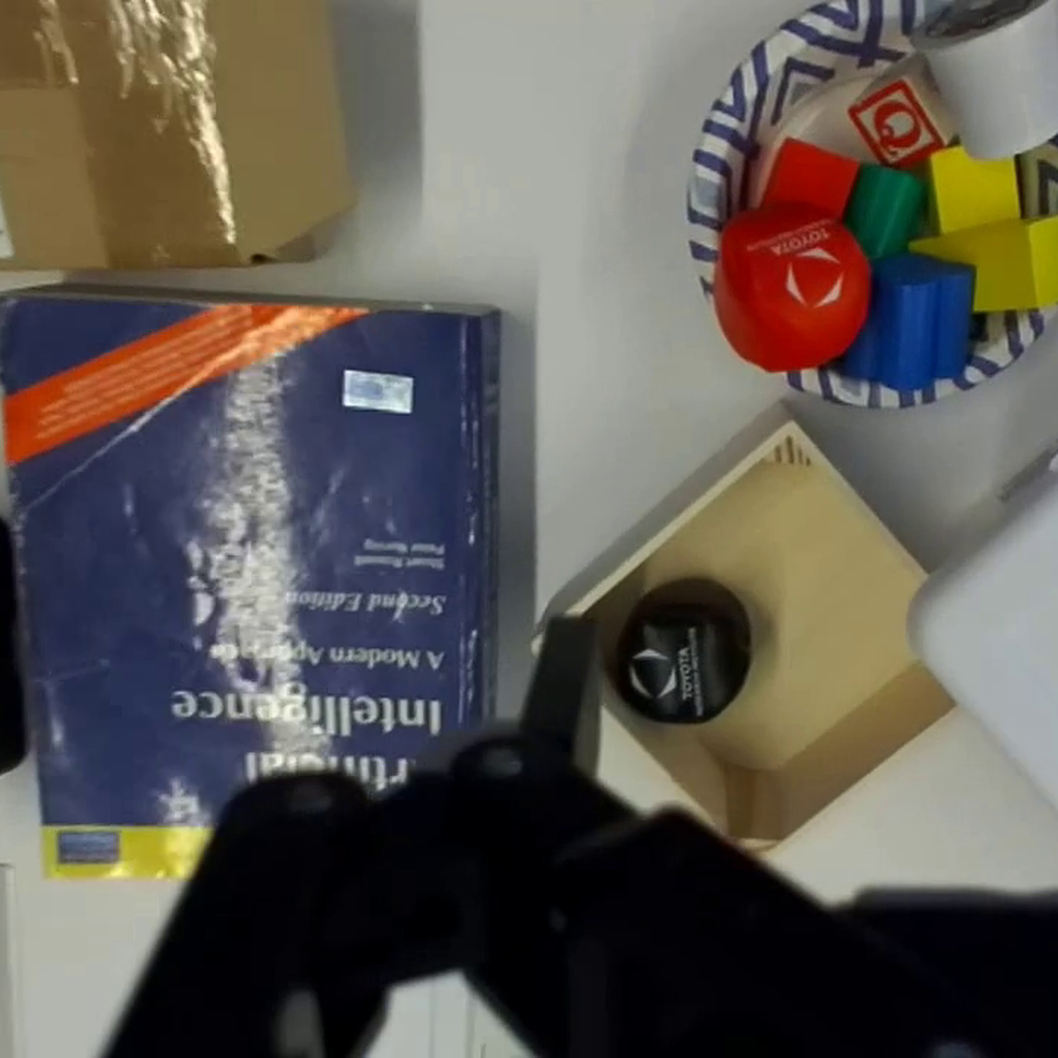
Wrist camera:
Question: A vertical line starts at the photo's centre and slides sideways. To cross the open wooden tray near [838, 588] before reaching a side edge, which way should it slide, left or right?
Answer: right

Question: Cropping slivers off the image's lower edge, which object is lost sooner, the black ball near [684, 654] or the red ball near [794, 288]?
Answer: the black ball

